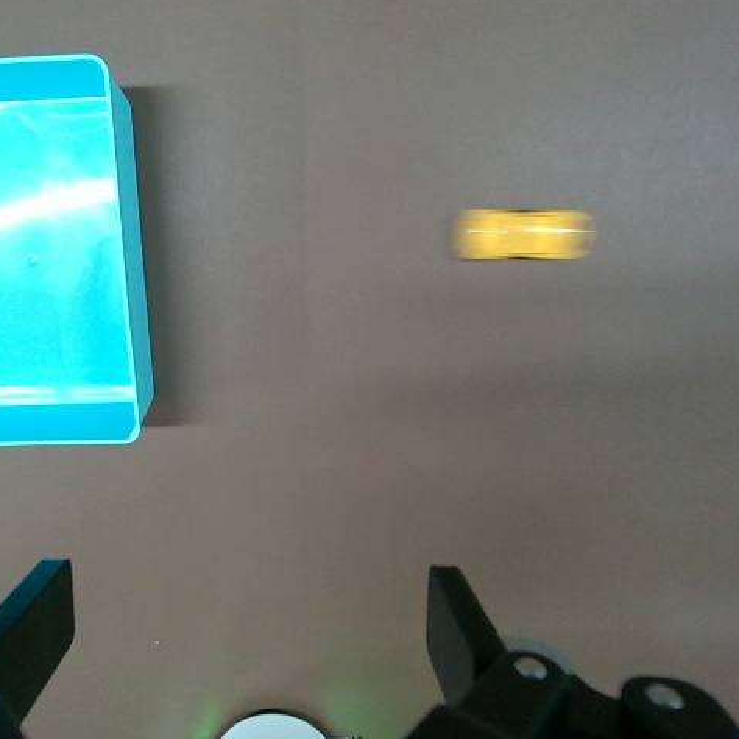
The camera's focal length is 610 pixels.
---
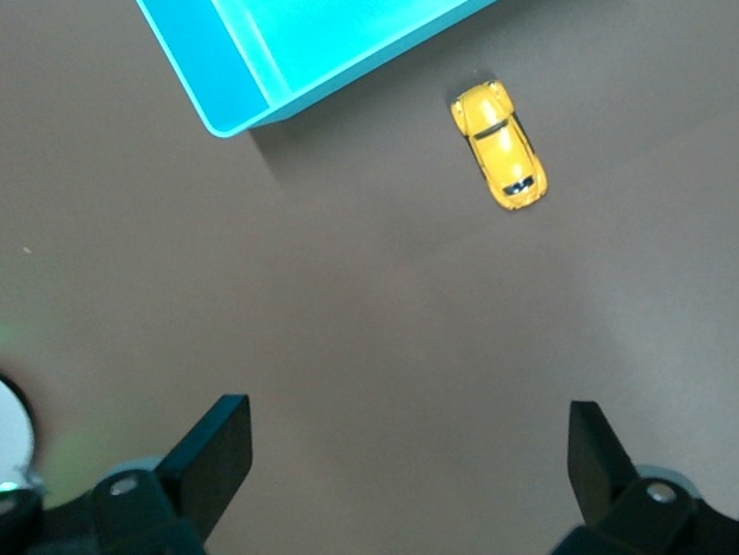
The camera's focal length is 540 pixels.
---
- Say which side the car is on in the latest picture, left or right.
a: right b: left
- a
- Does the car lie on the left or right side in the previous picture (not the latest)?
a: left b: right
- b
